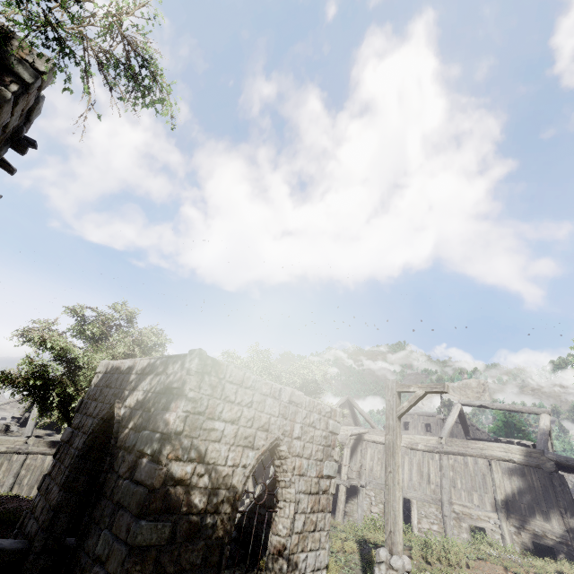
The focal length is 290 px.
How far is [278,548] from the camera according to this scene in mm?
6961

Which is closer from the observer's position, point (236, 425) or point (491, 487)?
point (236, 425)

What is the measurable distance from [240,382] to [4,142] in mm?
7046

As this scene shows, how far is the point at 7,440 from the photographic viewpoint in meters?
17.1

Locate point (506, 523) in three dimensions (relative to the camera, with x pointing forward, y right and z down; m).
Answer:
(13.30, 10.17, 10.96)

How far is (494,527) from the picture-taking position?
13.5 metres

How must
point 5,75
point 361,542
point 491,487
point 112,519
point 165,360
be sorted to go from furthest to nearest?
point 491,487 → point 361,542 → point 165,360 → point 112,519 → point 5,75

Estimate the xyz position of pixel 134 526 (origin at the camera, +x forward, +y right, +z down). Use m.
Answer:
(4.78, -2.53, 4.00)

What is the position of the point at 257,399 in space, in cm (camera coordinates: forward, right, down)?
(727, -74, 285)

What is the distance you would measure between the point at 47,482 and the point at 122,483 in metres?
4.45

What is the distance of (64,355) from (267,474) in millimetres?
26058

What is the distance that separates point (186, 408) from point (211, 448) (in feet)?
3.54

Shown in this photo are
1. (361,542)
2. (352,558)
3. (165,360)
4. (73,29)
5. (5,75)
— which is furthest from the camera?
(361,542)

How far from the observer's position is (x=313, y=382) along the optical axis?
16.2m

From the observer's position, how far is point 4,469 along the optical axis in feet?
54.7

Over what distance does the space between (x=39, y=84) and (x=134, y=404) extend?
22.2 ft

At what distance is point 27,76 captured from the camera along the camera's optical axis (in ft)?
15.8

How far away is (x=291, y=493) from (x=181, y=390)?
4.23 m

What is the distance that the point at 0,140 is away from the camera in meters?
5.49

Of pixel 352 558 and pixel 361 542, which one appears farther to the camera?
pixel 361 542

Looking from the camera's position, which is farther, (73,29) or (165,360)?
(165,360)

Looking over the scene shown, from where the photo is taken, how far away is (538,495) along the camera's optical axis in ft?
43.0

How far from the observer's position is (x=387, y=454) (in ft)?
22.8
